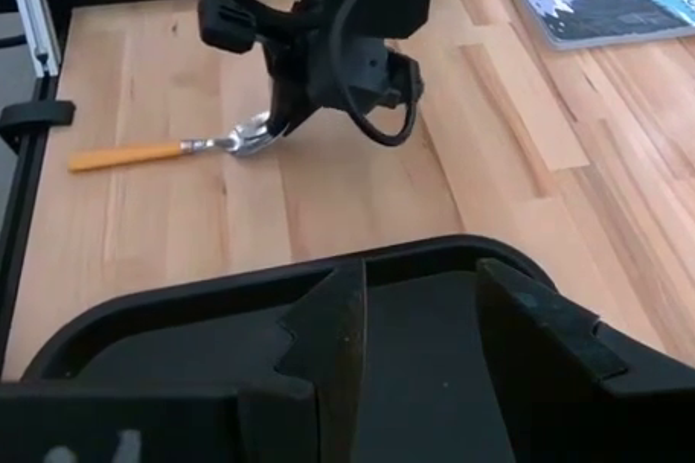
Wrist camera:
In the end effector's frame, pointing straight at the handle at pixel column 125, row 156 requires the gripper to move down.
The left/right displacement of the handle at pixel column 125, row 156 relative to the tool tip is 230 mm to the left.
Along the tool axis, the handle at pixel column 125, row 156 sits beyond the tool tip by 306 mm.
